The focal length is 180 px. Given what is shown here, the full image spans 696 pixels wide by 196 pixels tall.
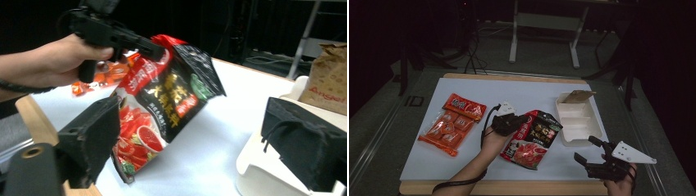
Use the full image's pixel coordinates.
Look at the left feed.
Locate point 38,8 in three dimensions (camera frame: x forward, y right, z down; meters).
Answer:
(0.974, -0.740, -0.493)

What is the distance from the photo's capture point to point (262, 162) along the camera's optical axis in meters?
0.279

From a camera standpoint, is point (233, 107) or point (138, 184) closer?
point (138, 184)

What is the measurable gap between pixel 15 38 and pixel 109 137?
124.8cm

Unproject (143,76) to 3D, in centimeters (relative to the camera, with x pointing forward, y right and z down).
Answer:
(28.8, -4.8, -3.5)

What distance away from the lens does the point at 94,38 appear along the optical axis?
0.244 metres

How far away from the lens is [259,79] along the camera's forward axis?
49.6 centimetres

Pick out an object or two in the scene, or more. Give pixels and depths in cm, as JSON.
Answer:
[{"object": "pouch", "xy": [164, 98], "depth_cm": 25.7}]

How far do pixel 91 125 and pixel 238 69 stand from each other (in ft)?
1.778

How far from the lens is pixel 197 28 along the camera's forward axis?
1558 mm

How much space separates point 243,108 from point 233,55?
5.263 ft

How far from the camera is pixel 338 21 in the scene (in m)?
1.468

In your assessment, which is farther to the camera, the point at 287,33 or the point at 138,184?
the point at 287,33

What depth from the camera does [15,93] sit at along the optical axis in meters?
0.269

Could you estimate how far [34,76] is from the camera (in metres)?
0.265

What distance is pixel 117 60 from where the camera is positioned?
28.7 centimetres

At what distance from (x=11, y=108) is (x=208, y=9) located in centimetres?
165.4
